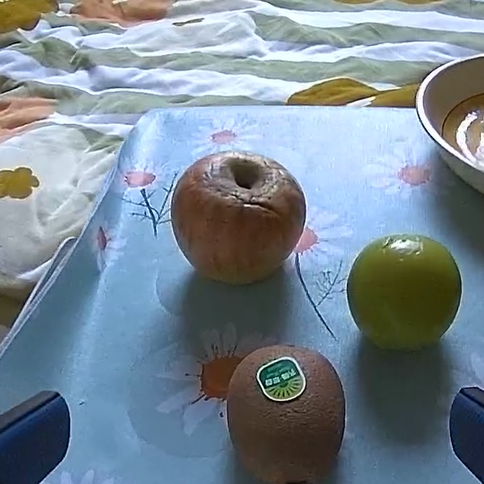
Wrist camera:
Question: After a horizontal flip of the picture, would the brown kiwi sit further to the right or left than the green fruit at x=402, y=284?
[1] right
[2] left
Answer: 1

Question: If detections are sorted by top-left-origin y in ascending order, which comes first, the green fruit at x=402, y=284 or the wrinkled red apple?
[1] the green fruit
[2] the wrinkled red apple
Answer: 2

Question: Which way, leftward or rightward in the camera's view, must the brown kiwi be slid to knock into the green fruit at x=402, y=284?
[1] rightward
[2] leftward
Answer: 1

